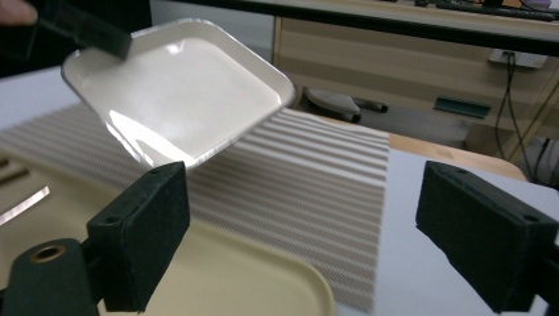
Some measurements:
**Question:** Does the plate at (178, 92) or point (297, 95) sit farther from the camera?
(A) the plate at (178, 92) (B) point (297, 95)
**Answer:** (B)

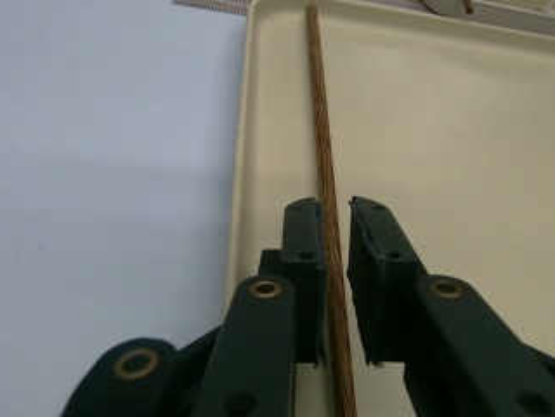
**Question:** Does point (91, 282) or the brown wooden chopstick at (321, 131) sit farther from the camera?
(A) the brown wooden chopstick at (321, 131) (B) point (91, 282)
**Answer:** (A)

